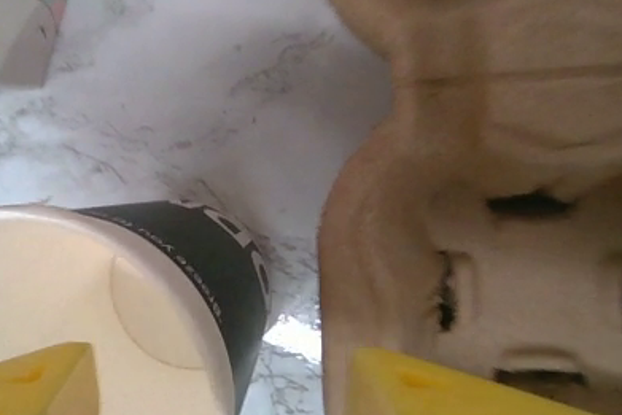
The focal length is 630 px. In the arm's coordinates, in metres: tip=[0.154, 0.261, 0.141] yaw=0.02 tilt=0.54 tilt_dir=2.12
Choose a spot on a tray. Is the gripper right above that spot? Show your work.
Tray: pixel (522, 67)
Where the gripper would land: (332, 239)
Gap right in the picture ~ 0.049 m
Gap up in the picture ~ 0.050 m
Picture right, in the arm's axes = (cos(yaw), sin(yaw)) = (cos(0.02), sin(0.02)) = (1.000, 0.020)
Picture up, in the arm's axes = (-sin(yaw), cos(yaw)) = (-0.020, 1.000)
Move = gap right * picture right + gap up * picture up = 0.049 * (1.000, 0.020) + 0.050 * (-0.020, 1.000) = (0.048, 0.051) m
New position = tip + move = (0.154, 0.261) + (0.048, 0.051) = (0.202, 0.312) m
Length of the move = sqrt(0.048**2 + 0.051**2) = 0.070 m
Lined up (within 0.02 m)? 0.070 >= 0.02, so no
